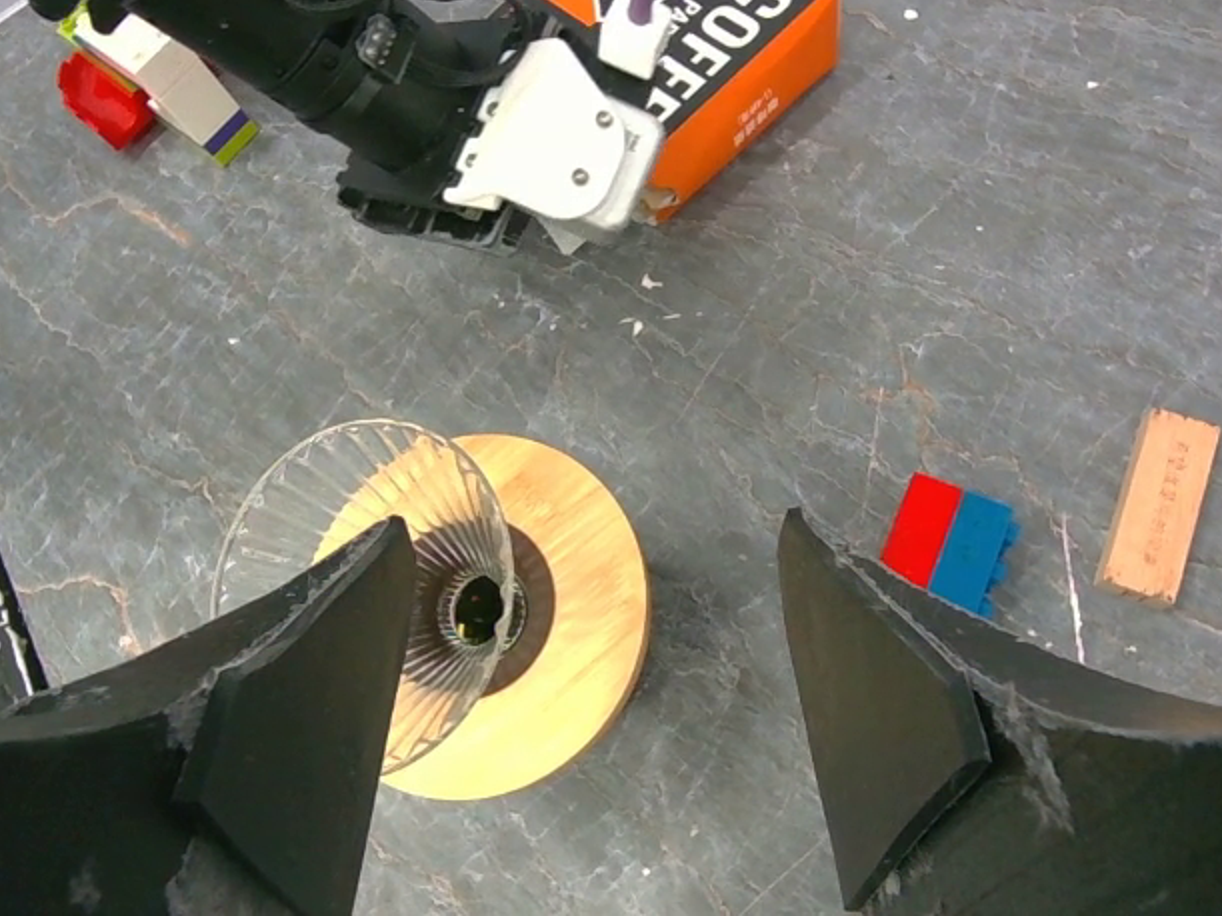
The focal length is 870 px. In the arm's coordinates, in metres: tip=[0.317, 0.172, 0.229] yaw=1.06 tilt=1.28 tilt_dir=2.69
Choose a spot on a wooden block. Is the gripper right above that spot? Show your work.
Wooden block: at (1159, 505)
Spot straight below the gripper: (702, 685)
Error right in the image ≈ 0.178 m
Error up in the image ≈ 0.061 m
Image right, in the arm's axes = (cos(yaw), sin(yaw)) = (cos(1.06), sin(1.06)) = (0.489, 0.872)
Image up, in the arm's axes = (-sin(yaw), cos(yaw)) = (-0.872, 0.489)
Move = error right × image right + error up × image up = 0.178 × (0.489, 0.872) + 0.061 × (-0.872, 0.489) = (0.034, 0.185) m
Target = tip + move = (0.317, 0.172) + (0.034, 0.185) = (0.351, 0.357) m
Distance to move = √(0.034² + 0.185²) = 0.188 m
Lined up (within 0.02 m)? 0.188 ≥ 0.02, so no
